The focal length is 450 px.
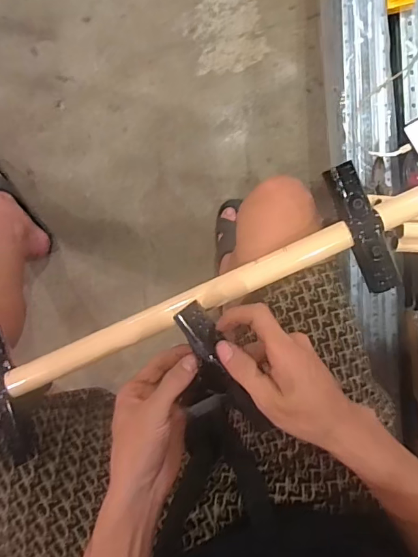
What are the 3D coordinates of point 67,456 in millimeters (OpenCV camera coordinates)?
(-146, 185, 483)

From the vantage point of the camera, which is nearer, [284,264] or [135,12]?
[284,264]

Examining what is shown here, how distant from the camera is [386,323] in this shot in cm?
80.2

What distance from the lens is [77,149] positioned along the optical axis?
0.961m

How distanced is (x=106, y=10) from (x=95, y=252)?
20.83 inches

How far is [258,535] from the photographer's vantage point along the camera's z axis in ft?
1.368

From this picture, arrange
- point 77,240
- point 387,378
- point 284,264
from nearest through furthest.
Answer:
point 284,264, point 387,378, point 77,240

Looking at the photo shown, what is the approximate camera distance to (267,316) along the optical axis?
37.9 cm

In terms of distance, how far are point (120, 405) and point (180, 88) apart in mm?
776

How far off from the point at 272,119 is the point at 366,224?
64.1 centimetres

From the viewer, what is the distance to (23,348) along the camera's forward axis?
92.2 centimetres

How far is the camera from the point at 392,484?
35.9cm

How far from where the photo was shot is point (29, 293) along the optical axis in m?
0.930

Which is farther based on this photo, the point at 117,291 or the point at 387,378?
the point at 117,291

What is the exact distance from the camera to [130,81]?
97.9 centimetres

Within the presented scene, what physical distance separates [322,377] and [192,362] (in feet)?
0.379

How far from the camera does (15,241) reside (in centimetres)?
80.8

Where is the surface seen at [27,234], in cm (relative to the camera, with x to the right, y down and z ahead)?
(-33.9, -8.4, 86.6)

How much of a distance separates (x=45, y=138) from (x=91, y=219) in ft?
0.656

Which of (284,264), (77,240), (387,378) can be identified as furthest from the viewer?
(77,240)

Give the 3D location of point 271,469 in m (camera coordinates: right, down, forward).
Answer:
(0.065, 0.191, 0.452)

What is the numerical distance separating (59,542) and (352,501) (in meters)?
0.285

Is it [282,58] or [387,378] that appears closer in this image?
[387,378]
